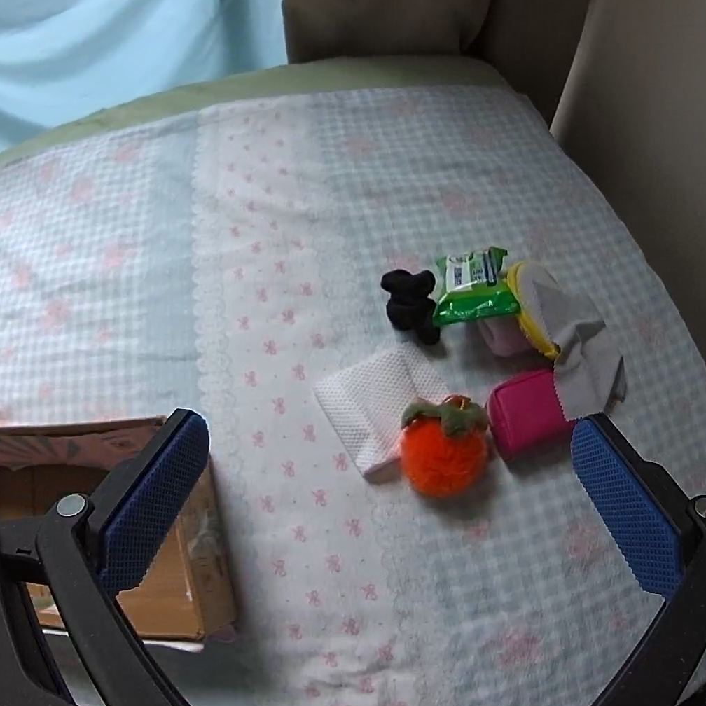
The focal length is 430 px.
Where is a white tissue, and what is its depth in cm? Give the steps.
Position in the image: (380, 406)
Endpoints: (338, 437), (441, 378)
Size in pixels = √((441 - 338)² + (437 - 378)²) = 119 px
Physical size ≈ 11.2 cm
Distance from the camera = focal length × physical size / size in pixels = 430 × 11.2 / 119 = 40.5 cm
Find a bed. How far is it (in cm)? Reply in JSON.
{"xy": [112, 284], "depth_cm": 43.8}
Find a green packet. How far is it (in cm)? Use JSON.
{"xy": [473, 285], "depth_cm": 38.7}
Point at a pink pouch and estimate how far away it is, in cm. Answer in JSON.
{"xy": [528, 421], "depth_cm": 34.9}
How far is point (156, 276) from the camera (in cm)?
45.0
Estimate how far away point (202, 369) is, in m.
0.401
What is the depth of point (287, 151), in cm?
55.8
